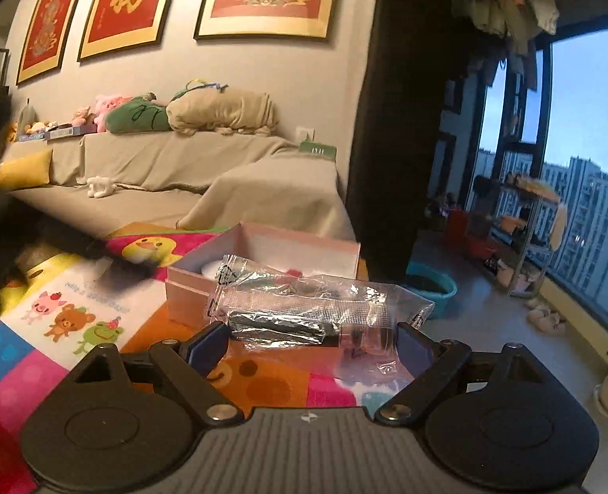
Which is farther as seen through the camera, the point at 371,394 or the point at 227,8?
the point at 227,8

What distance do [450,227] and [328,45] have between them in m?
2.12

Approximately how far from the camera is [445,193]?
3303 mm

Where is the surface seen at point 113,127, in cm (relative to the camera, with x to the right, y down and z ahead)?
(-90.8, -57.6, 110.7)

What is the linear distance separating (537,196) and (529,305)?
2.440 feet

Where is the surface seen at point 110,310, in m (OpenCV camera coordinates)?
(-0.238, 0.075, 0.298)

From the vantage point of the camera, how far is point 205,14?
1104mm

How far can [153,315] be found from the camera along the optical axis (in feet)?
1.02

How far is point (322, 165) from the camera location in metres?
0.87

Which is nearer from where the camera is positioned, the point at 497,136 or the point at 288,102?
the point at 288,102

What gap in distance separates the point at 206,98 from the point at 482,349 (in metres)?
1.66

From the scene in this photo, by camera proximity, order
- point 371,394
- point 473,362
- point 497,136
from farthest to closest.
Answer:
point 497,136, point 371,394, point 473,362

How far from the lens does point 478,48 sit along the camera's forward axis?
4.904 feet

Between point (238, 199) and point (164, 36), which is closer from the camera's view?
point (238, 199)

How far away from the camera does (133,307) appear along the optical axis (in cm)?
31.5

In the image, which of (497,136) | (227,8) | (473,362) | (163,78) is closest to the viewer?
(473,362)

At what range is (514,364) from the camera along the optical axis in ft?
0.23

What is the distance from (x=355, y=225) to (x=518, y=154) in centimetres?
238.5

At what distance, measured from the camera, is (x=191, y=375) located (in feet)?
0.23

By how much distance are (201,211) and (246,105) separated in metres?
0.70

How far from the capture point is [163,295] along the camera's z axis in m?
0.35

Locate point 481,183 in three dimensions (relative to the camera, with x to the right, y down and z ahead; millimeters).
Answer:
(1614, -596, 2299)

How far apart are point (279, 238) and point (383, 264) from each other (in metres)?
0.79
